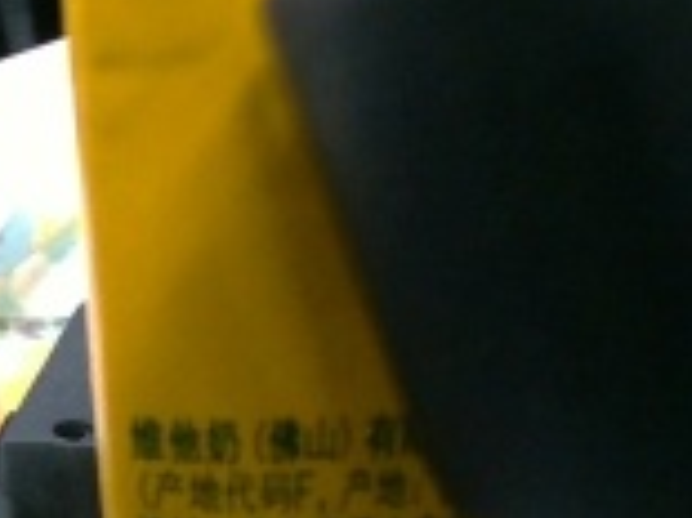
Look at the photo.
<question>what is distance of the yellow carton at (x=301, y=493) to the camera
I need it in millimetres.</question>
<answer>approx. 53 mm</answer>
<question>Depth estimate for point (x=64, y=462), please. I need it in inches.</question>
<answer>approx. 2.9 in</answer>
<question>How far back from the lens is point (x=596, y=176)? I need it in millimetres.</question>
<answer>approx. 38 mm</answer>
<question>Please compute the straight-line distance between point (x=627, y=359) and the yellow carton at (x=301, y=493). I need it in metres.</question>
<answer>approx. 0.021 m</answer>
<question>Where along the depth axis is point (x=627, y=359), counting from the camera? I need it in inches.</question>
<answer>approx. 1.6 in</answer>
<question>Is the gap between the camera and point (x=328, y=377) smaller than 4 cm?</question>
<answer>no</answer>
